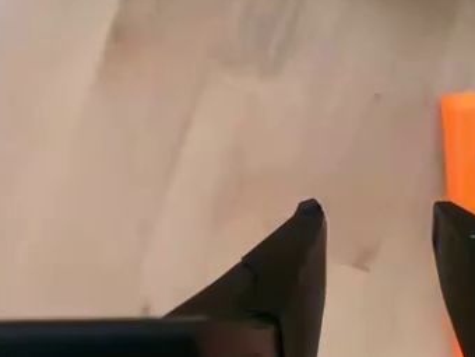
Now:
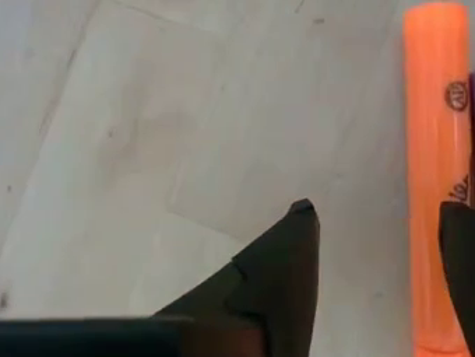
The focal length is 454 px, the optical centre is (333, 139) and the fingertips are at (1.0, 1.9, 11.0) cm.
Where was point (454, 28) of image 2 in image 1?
out of view
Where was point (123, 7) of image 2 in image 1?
[225, 87]
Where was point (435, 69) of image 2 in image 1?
[466, 138]
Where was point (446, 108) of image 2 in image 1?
out of view
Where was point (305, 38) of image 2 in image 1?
[368, 109]
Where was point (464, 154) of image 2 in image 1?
out of view
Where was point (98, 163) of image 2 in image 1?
[211, 207]
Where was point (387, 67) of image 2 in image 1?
[429, 133]
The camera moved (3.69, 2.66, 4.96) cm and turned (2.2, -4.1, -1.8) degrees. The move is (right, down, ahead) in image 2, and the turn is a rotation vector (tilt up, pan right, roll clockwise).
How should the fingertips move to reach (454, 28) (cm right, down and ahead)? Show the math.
In image 1: out of view, so can't triangulate
Estimated depth ≈ 12.0 cm
Right of the camera = (x − centre x) × depth / focal length = (454 − 333) × 12.0 / 454 = 3.2 cm
Down from the camera = (y − centre y) × depth / focal length = (28 − 139) × 12.0 / 454 = -2.9 cm
From the fingertips = (right, down, depth) − fingertips = (3.2, -2.9, 12.0) − (1.0, 1.9, 11.0) = (2.2, -4.8, 1.0) cm
Between the fingers? no
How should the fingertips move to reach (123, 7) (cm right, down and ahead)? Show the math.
In image 1: (225, 87)
Lens distortion: small
Corrected for the turn = (225, 87) rotated by (-2.2, 4.1, 1.8) degrees = (261, 102)
Parallax in x = 261 − 123 = 138 px
Pixels from centre = 261 − 333 = -72 px
Depth = (focal length × move right − pixels from centre × move ahead) / parallax = (454 × 3.69 − (-72) × 4.96) / 138 = (1675.26 − (-357.12)) / 138 = 2032.38 / 138 = 14.7 cm
Right of the camera = (x − centre x) × depth / focal length = (123 − 333) × 14.7 / 454 = -6.8 cm
Down from the camera = (y − centre y) × depth / focal length = (7 − 139) × 14.7 / 454 = -4.3 cm
From the fingertips = (right, down, depth) − fingertips = (-6.8, -4.3, 14.7) − (1.0, 1.9, 11.0) = (-7.8, -6.2, 3.7) cm
Between the fingers? no
